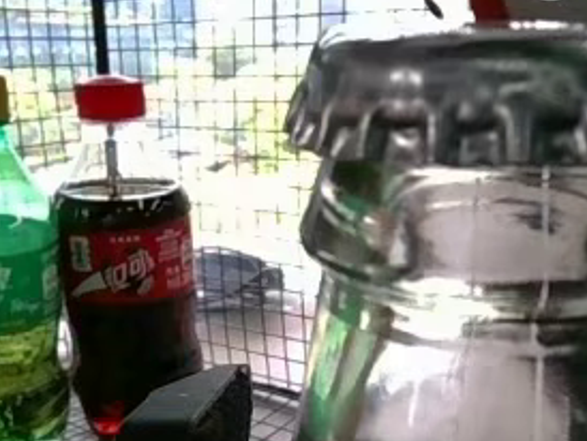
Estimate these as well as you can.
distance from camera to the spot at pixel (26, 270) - 34.7 cm
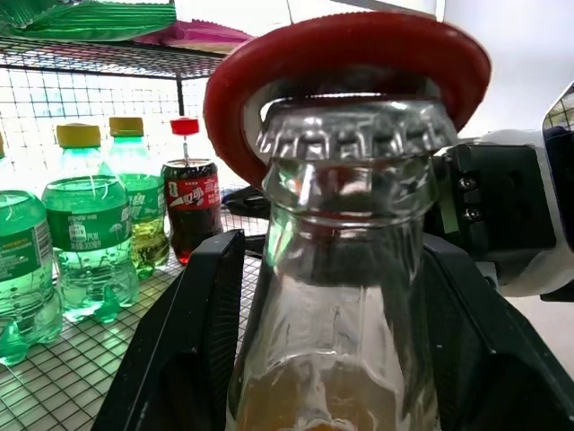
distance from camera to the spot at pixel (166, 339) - 6.1 cm
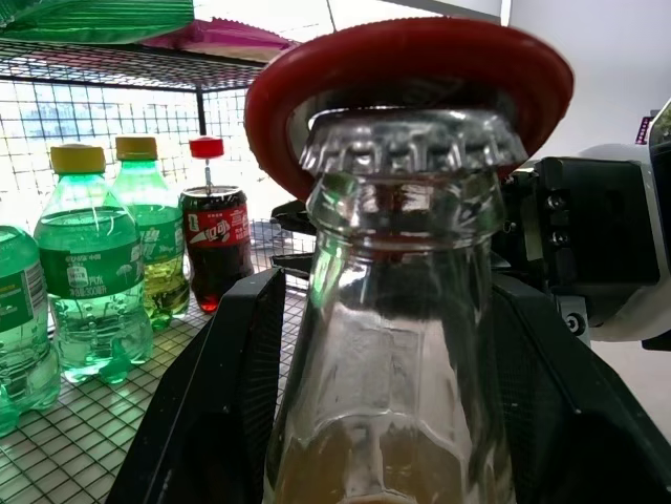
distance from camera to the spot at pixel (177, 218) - 34.8 cm
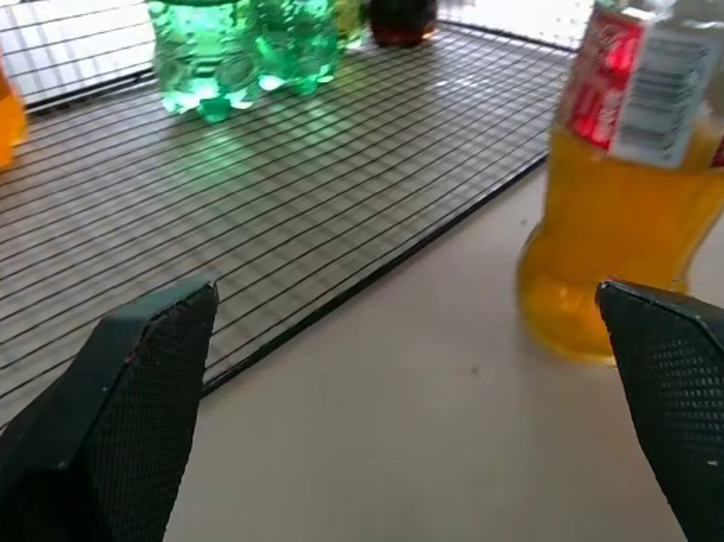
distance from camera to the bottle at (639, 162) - 15.4 cm
